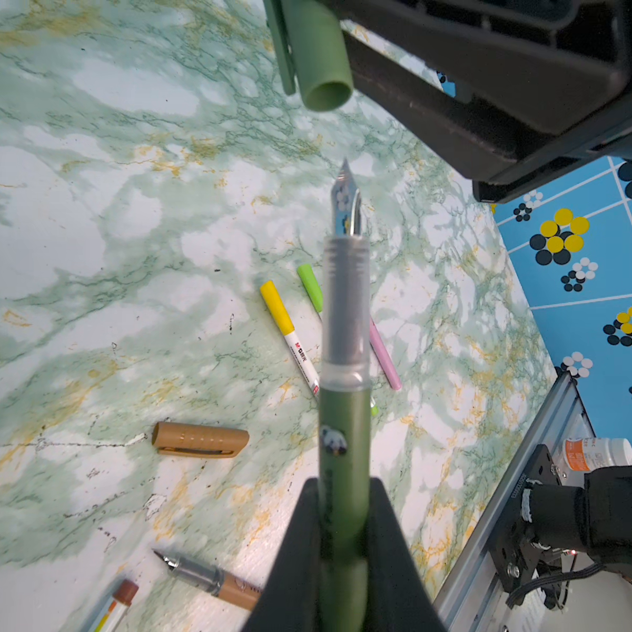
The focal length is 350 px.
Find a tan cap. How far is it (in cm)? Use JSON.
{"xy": [184, 440], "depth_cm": 21.0}
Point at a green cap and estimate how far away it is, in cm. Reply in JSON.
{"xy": [306, 273], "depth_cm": 31.0}
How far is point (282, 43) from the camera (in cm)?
8.9
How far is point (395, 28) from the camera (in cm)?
8.3
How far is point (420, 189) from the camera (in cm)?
49.6
